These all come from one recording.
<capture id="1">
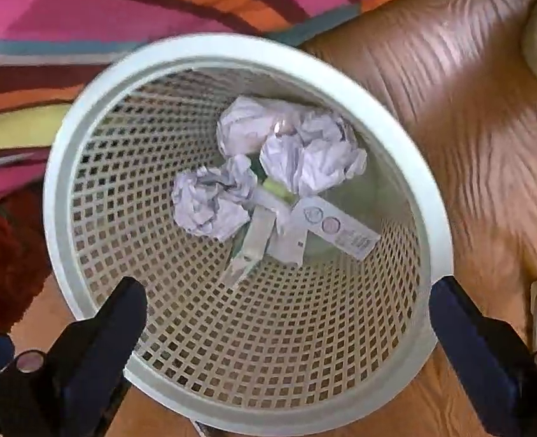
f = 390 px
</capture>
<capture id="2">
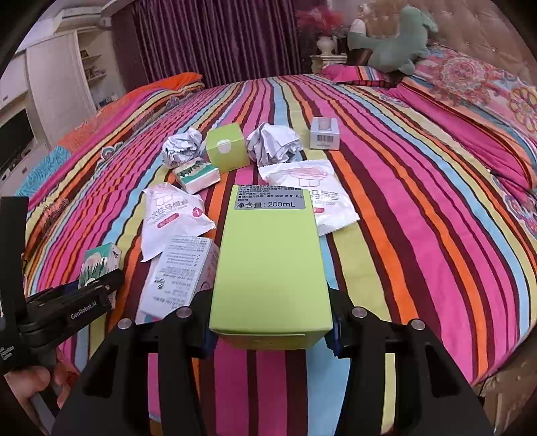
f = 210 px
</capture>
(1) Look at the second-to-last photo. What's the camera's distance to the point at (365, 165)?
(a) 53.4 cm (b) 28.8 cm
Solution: b
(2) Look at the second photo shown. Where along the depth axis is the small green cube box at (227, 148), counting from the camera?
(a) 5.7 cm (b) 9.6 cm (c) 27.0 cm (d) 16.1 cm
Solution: c
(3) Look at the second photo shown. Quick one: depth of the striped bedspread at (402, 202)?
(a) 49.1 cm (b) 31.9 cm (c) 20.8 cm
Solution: c
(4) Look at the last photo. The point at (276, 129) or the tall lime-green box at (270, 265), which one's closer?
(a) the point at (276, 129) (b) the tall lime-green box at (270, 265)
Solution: b
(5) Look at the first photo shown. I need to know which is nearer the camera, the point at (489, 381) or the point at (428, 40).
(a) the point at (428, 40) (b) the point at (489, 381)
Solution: b
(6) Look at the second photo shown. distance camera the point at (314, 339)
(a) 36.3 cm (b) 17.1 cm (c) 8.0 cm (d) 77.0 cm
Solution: c
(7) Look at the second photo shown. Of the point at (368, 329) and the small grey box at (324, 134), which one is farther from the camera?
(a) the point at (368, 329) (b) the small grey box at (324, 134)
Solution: b
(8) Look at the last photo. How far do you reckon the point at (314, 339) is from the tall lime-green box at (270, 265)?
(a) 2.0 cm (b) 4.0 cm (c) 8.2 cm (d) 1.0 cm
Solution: b
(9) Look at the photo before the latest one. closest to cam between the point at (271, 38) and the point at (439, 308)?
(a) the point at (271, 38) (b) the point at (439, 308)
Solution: b
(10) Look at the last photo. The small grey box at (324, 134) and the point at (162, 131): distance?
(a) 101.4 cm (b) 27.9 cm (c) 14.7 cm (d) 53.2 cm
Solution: d
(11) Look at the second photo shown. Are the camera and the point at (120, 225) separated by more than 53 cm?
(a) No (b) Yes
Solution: a
